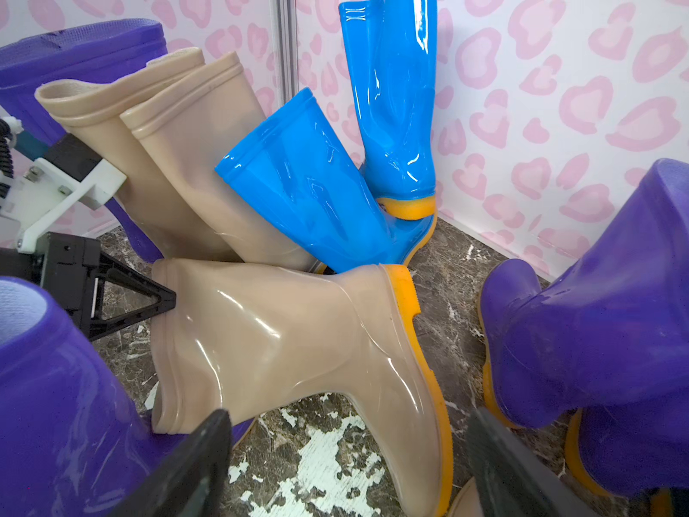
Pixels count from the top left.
the purple rain boot located at <648, 322> offset left or right ... Right: 181mm
gripper advance to level with the purple rain boot located at <648, 322> ... 80mm
